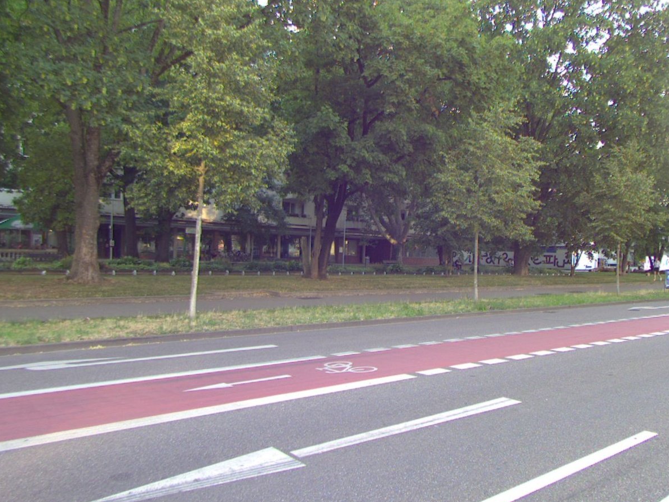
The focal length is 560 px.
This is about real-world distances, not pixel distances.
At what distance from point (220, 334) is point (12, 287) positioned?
317 inches

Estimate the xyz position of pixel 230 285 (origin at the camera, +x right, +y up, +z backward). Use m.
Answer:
(-3.62, -1.16, -19.64)

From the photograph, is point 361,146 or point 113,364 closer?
point 113,364

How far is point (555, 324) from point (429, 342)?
16.3ft

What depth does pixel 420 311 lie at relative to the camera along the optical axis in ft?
49.9

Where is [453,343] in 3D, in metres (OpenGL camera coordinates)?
(2.20, -1.64, -10.24)

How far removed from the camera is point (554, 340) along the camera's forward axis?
35.1 feet

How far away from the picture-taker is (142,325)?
11.5 m

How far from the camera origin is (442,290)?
23.4 metres

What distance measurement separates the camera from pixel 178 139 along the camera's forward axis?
477 inches

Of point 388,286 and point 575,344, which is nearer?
point 575,344

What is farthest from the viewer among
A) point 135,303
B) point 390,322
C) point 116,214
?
point 116,214

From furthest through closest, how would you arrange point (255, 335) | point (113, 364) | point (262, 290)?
point (262, 290), point (255, 335), point (113, 364)

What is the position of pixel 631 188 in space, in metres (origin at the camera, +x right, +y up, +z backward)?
(13.66, 2.78, -25.32)

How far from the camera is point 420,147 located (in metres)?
19.0

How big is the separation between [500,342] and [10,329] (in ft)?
29.8

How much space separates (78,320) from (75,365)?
14.5ft

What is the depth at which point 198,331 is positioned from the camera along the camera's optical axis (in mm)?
11038

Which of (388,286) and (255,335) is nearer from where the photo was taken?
(255,335)

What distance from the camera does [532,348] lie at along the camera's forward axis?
32.2ft

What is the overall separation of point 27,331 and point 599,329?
1176cm

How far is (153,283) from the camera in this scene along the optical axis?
18.7 metres

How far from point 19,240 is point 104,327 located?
112 ft
